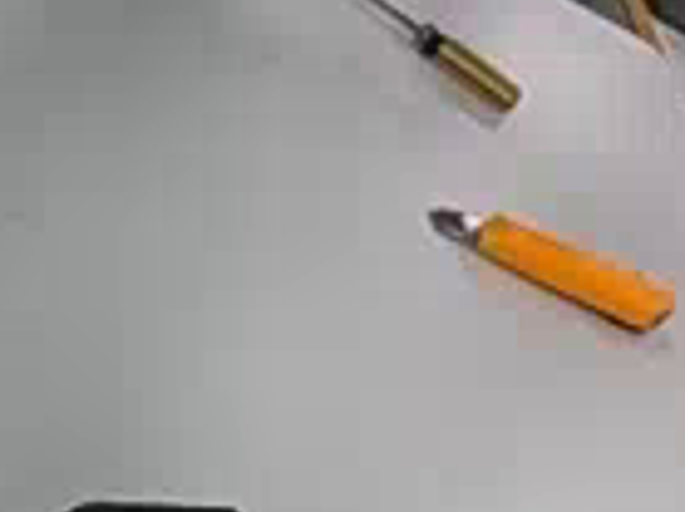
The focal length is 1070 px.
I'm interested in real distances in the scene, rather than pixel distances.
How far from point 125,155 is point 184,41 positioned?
0.367 ft

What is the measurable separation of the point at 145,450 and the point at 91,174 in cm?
13.9

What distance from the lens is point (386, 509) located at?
0.426 m

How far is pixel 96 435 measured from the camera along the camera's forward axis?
39.7 cm

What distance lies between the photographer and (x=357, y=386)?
468 mm

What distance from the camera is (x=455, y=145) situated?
0.656 meters

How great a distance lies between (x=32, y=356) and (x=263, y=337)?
9.1 cm

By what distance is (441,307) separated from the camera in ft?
1.747

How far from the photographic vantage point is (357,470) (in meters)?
0.435

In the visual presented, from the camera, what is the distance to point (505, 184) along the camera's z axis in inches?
25.51

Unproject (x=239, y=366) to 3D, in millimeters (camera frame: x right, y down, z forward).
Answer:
(-37, 43, 447)

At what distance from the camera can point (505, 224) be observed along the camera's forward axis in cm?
58.2

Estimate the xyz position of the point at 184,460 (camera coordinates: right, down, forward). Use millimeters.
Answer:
(-51, 70, 403)

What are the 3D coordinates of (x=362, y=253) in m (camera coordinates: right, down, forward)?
(0.012, -0.002, 0.534)

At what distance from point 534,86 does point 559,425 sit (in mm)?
337

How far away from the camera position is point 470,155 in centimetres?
65.5

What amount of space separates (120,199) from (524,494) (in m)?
0.211
